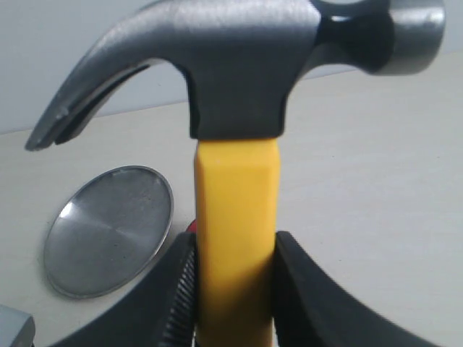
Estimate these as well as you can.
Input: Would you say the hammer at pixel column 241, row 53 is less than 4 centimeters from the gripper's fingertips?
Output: No.
